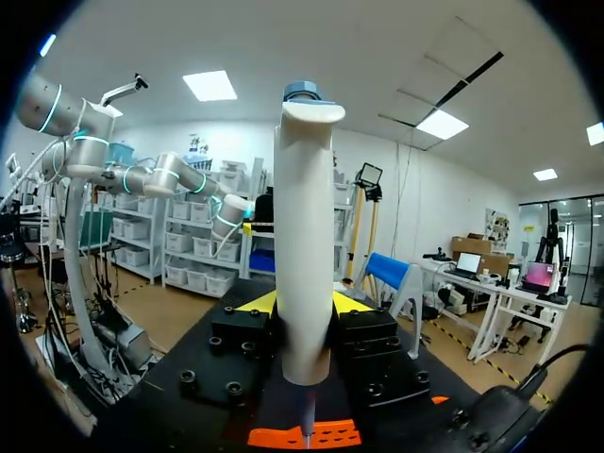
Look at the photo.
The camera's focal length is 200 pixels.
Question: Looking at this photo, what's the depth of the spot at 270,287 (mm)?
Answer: 968 mm

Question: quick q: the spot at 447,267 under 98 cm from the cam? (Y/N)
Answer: N

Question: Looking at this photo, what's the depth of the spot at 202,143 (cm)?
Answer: 270.4 cm

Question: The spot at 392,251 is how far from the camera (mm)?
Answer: 2793 mm

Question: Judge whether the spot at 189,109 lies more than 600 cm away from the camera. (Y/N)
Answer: N

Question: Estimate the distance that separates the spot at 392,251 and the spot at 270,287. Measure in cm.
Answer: 235.5 cm

